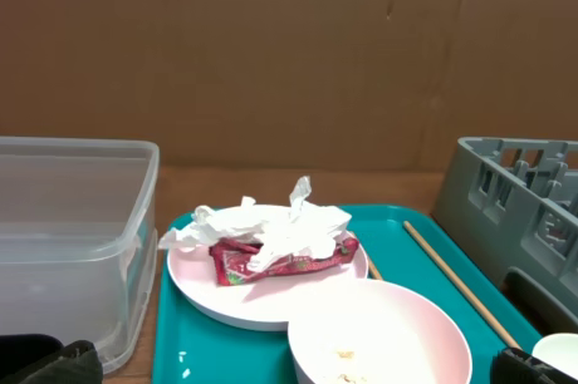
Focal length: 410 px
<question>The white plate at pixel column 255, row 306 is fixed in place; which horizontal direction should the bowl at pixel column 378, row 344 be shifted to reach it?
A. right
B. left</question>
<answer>B.</answer>
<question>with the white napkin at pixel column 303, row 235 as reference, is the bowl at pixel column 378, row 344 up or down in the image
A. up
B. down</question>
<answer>B.</answer>
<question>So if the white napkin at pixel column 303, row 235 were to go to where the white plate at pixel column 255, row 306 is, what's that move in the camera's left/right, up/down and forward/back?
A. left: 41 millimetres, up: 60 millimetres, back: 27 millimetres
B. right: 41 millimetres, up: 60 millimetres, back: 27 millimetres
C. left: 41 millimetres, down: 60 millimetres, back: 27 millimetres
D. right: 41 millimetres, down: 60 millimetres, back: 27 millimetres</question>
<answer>C.</answer>
